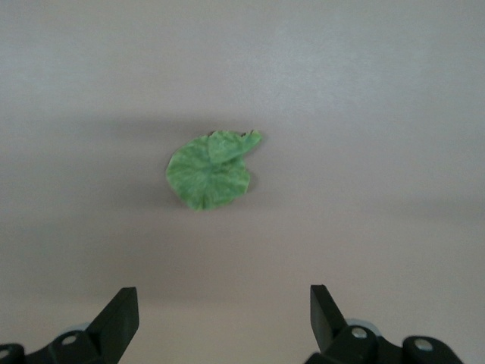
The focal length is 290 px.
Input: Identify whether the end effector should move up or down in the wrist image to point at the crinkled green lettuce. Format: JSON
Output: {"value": "up"}
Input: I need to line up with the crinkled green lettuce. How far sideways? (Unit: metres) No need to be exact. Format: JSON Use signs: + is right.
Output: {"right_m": -0.04}
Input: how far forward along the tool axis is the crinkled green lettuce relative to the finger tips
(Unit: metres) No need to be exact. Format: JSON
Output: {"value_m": 0.26}
